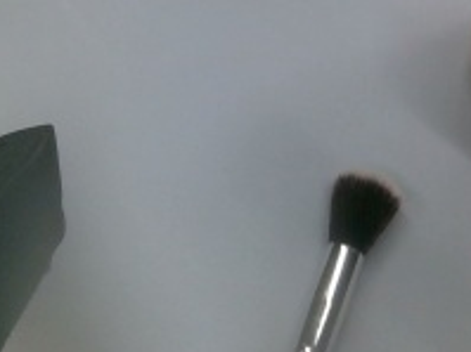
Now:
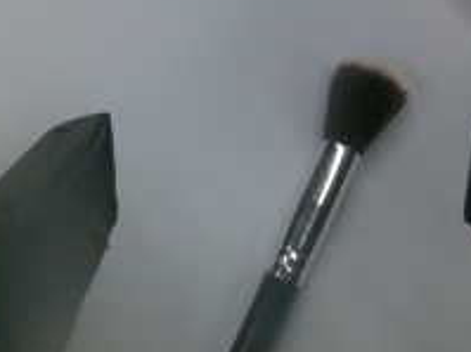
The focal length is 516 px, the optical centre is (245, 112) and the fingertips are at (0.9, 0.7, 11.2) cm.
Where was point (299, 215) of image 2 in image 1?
[312, 311]
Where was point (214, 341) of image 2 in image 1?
out of view
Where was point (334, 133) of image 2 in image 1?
[339, 235]
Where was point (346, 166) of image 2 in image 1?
[352, 263]
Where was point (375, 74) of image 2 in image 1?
[370, 182]
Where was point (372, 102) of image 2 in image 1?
[370, 206]
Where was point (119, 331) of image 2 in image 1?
out of view
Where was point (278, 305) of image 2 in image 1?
out of view
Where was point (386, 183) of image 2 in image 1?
[392, 277]
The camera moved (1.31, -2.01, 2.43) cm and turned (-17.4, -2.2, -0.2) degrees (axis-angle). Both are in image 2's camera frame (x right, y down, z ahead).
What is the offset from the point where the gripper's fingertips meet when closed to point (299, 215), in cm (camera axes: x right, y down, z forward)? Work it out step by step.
Same point in image 1: (312, 311)
Lens distortion: small
Without the rotation = (312, 311) rotated by (17.4, 2.2, 0.2) degrees = (327, 146)
Shift in y = 146 - 215 = -69 px
Pixels from centre = 146 - 112 = 34 px
Depth = (focal length × move down - pixels from centre × move ahead) / shift = (516 × (-2.01) - 34 × 2.43) / (-69) = (-1037.16 - 82.62) / (-69) = -1119.78 / (-69) = 16.2 cm
Right of the camera = (x - centre x) × depth / focal length = (299 - 245) × 16.2 / 516 = 1.7 cm
Down from the camera = (y - centre y) × depth / focal length = (215 - 112) × 16.2 / 516 = 3.2 cm
Offset = (right, down, depth) - fingertips = (1.7, 3.2, 16.2) - (0.9, 0.7, 11.2) = (0.8, 2.5, 5.0) cm
Is that point where the fingertips would close? no
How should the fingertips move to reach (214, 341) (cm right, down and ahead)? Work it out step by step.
Same point in image 1: out of view, so can't triangulate
Estimated depth ≈ 16.7 cm
Right of the camera = (x - centre x) × depth / focal length = (214 - 245) × 16.7 / 516 = -1.0 cm
Down from the camera = (y - centre y) × depth / focal length = (341 - 112) × 16.7 / 516 = 7.4 cm
Offset = (right, down, depth) - fingertips = (-1.0, 7.4, 16.7) - (0.9, 0.7, 11.2) = (-1.9, 6.7, 5.5) cm
Is that point where the fingertips would close? no
